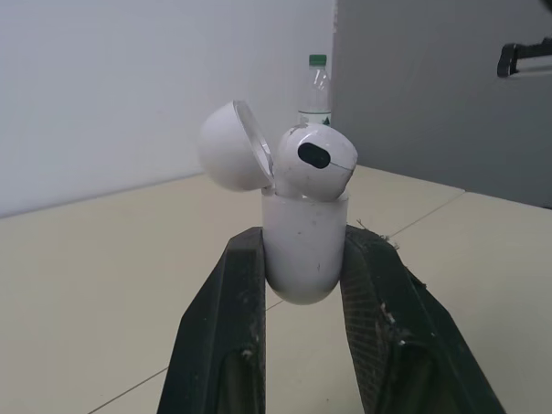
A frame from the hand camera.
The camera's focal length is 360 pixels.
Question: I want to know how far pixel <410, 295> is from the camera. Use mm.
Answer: about 67 millimetres

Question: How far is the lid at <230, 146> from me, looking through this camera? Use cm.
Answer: about 7.7 centimetres

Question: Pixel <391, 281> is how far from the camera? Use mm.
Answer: about 69 millimetres

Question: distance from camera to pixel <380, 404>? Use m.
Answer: about 0.066 metres

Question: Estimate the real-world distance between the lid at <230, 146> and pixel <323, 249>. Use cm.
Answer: about 3.1 centimetres

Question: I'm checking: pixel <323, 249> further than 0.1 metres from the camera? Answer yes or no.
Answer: no

